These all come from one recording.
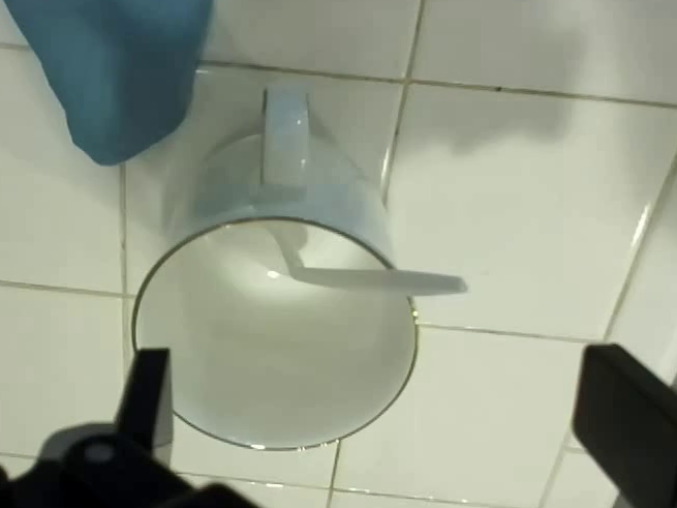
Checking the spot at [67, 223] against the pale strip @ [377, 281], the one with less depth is the pale strip @ [377, 281].
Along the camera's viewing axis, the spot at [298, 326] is 0.299 m out.
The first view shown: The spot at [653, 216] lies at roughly 0.334 m from the camera.
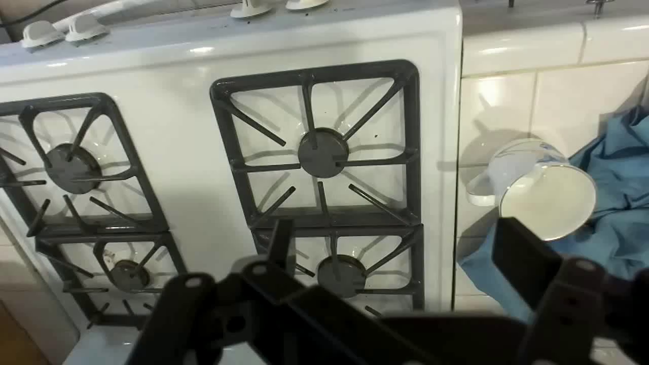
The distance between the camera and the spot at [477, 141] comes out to 0.455 m.
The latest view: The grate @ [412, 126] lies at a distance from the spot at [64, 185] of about 0.540 m.
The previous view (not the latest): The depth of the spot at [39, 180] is 0.315 m.
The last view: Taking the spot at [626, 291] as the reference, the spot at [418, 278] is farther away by 0.460 m.
